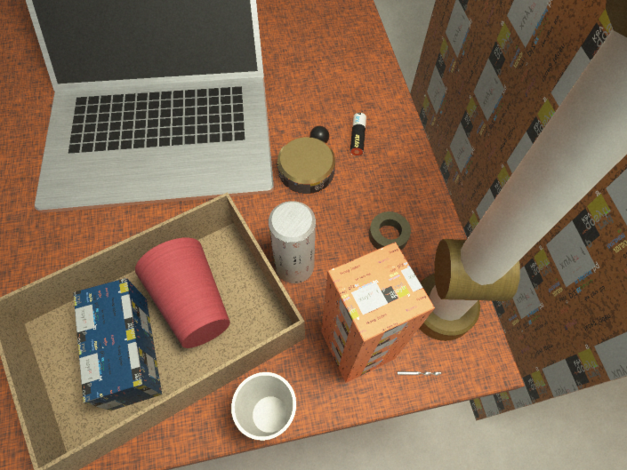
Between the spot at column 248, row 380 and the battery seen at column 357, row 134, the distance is 41.1 cm.
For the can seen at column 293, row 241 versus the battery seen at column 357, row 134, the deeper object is the battery.
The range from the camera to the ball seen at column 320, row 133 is 70.7 cm.
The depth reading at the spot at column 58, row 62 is 74.2 cm.
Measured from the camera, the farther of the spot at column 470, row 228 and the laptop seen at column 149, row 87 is the spot at column 470, row 228.
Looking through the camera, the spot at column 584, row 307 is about 78.9 cm away.
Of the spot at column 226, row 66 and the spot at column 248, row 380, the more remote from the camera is the spot at column 226, row 66.
